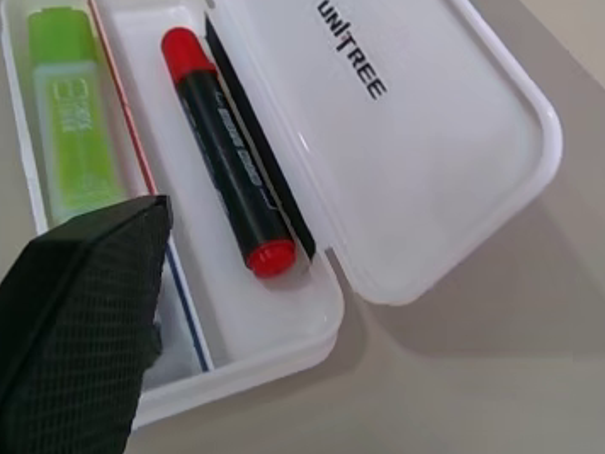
Prompt: If I'm looking through this camera, how far away is the spot at (140, 126)?
Response: About 29.0 centimeters from the camera.

Prompt: Note to self: check how much farther the spot at (45, 135) is from the camera than the spot at (461, 48).
Response: Close to 4.9 centimeters.

Prompt: How far is the spot at (435, 17) away from the spot at (461, 48)?
Response: I get 1.7 centimeters.

Prompt: Straight-line distance, the spot at (337, 140) to the spot at (45, 135)?
Response: roughly 11.6 centimeters

Prompt: Does the spot at (531, 148) fall at a range of less than 37 centimeters from the camera? Return a boolean.
Response: True

Prompt: Checking: how far is the spot at (435, 17) from my camera right now?
Response: Maybe 22.7 centimeters.

Prompt: From the camera, how far is the spot at (354, 340)?
Response: Close to 24.7 centimeters.

Prompt: At what distance from the camera does the spot at (337, 140) appear?
Response: Maybe 26.4 centimeters.

